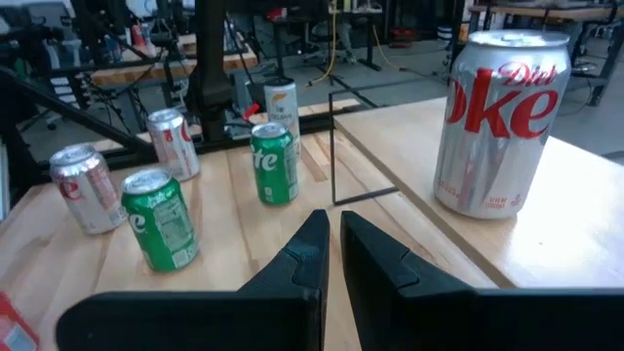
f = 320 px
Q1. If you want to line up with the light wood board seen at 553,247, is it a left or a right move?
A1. right

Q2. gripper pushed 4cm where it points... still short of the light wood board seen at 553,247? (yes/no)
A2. yes

